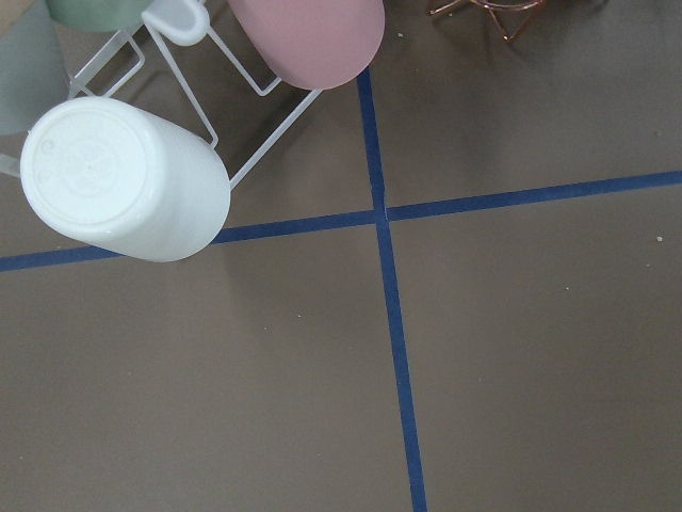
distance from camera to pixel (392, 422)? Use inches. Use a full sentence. From the look of it, pixel (392, 422) is 13.9 inches from the camera.
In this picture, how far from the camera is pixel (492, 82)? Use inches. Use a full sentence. The distance between the lens and pixel (492, 82) is 14.0 inches.
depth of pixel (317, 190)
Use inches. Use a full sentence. Pixel (317, 190) has a depth from the camera of 13.9 inches.
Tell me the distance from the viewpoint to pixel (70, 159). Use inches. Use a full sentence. Relative to the camera, pixel (70, 159) sits at a depth of 7.5 inches.
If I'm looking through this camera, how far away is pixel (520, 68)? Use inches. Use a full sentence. Pixel (520, 68) appears at a camera distance of 14.0 inches.
